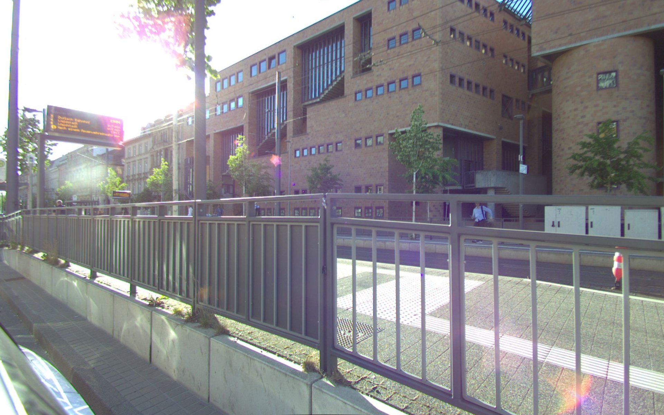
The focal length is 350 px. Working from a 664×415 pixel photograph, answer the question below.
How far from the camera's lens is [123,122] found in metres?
9.21

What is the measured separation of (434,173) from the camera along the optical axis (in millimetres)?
24475

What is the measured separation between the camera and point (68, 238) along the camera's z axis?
5.50 meters

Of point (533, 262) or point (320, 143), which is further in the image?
point (320, 143)

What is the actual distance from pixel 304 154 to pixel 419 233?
1062 inches

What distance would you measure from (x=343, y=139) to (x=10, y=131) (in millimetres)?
24786

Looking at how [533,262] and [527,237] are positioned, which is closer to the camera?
[533,262]

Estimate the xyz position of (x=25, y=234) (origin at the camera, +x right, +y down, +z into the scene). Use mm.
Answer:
(-7052, 634, 8059)

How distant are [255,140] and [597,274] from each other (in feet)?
137

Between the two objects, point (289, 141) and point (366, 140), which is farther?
point (289, 141)

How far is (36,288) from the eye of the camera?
20.6 ft

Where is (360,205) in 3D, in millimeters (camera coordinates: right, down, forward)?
(3123, -31, 32358)

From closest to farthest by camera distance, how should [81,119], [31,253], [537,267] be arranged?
[31,253], [81,119], [537,267]

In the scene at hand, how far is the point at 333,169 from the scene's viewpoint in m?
34.6

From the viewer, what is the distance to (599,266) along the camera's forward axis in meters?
8.80

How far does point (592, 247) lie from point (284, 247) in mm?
10870

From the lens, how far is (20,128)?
566 inches

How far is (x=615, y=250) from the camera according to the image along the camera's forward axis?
10250mm

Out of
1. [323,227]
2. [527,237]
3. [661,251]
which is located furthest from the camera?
[323,227]

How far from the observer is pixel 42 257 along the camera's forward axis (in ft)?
21.0

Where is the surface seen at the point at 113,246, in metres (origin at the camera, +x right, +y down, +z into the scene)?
(-2.55, 0.47, 4.12)

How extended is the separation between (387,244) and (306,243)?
4.23 m

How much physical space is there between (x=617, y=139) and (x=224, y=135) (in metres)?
44.3
